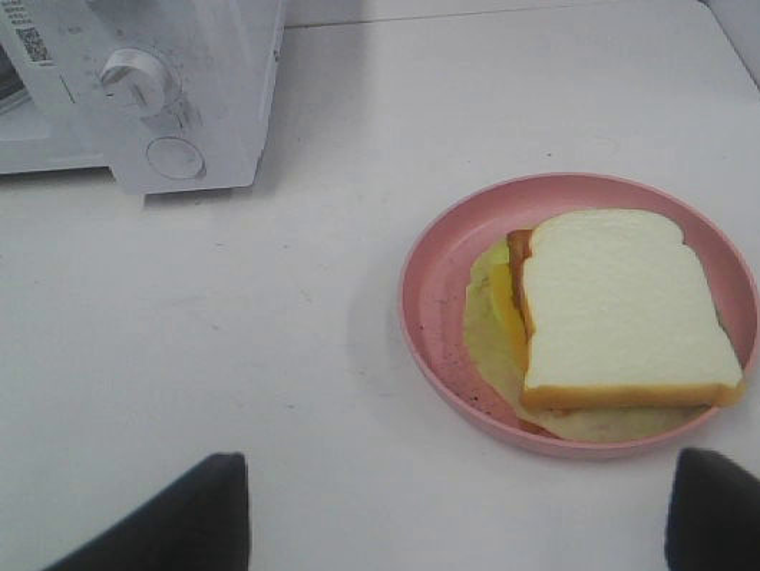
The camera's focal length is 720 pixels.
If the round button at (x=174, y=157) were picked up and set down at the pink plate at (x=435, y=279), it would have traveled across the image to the right.
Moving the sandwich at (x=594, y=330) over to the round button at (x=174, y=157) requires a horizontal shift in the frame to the left.
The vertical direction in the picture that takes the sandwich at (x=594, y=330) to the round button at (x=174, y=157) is up.
